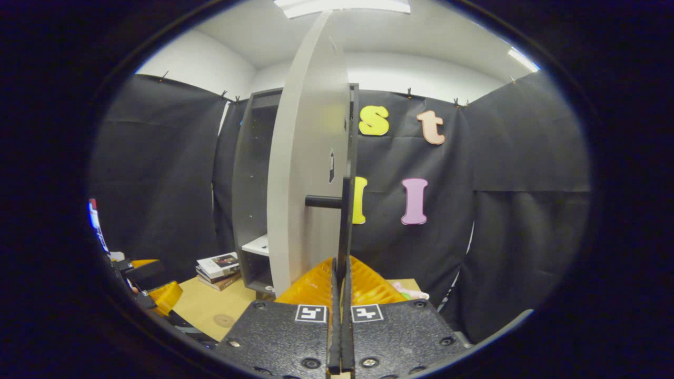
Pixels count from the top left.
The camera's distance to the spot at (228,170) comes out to 733mm.
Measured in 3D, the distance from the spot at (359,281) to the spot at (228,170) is 883mm.
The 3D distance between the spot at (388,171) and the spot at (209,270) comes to 758mm.
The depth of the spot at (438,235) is 674mm.
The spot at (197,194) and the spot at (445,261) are 1286mm apart.
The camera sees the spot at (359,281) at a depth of 92mm.
